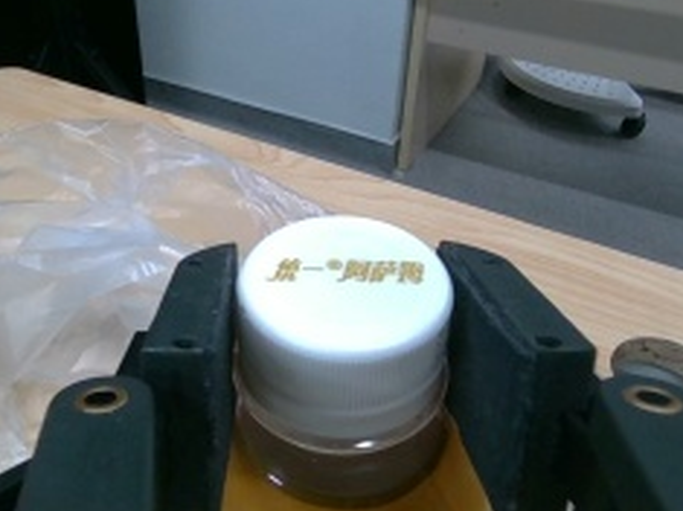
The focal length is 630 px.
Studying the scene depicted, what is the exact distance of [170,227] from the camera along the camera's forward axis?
0.826 ft

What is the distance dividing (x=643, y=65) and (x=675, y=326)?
3.413ft

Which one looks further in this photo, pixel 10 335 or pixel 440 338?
pixel 10 335

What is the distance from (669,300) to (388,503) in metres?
0.301

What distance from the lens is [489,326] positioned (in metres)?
0.082

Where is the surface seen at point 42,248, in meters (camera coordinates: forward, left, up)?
(0.219, 0.108, 0.003)

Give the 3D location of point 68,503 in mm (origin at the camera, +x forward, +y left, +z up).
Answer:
(51, 23, -21)

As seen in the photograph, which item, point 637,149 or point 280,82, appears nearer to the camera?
point 280,82

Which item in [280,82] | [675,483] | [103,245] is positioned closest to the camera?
[675,483]

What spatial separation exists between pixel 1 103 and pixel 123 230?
1.033 feet

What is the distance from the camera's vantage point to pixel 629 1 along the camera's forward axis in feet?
3.805

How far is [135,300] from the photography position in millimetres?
246

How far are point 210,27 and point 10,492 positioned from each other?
1.587 meters

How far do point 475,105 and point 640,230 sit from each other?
62.2 cm

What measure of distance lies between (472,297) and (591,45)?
1289 millimetres

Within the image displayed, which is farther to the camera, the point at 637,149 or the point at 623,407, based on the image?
the point at 637,149

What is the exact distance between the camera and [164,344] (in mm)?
72

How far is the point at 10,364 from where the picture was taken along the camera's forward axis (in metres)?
0.209

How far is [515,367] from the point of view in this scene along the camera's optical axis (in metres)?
0.075

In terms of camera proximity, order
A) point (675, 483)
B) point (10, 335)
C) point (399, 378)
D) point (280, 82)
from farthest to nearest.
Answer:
point (280, 82) > point (10, 335) > point (399, 378) > point (675, 483)

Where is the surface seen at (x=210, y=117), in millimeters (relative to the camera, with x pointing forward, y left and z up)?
(1652, 350, 366)

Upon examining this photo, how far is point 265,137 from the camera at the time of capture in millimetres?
1616

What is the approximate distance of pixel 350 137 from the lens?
152.1cm
